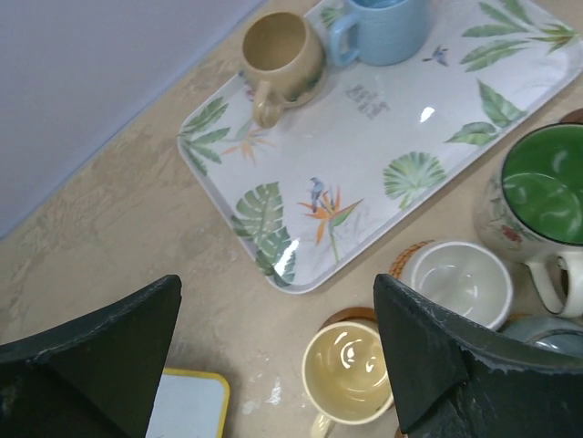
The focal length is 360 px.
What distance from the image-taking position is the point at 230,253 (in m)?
0.46

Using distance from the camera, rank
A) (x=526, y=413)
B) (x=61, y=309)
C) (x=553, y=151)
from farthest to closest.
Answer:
(x=61, y=309) > (x=553, y=151) > (x=526, y=413)

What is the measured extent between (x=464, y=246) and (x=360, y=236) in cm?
13.1

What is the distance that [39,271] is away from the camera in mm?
540

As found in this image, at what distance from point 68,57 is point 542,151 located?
56.1cm

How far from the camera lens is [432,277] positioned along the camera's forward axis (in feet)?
1.26

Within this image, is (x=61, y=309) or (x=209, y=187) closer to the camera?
(x=209, y=187)

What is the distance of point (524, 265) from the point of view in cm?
36.7

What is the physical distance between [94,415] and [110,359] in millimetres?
13

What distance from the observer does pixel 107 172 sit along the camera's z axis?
549mm

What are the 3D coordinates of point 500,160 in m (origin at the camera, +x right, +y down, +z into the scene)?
(0.232, -0.070, 0.398)

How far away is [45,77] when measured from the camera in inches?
18.08

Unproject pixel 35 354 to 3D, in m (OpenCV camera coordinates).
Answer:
(-0.050, 0.025, 0.067)

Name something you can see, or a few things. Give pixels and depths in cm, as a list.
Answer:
- yellow cup [348,372]: 33.7 cm

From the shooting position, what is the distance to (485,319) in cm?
30.2

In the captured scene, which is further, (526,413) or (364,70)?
(364,70)

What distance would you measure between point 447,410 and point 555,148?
12.74 inches

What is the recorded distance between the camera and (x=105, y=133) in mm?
568
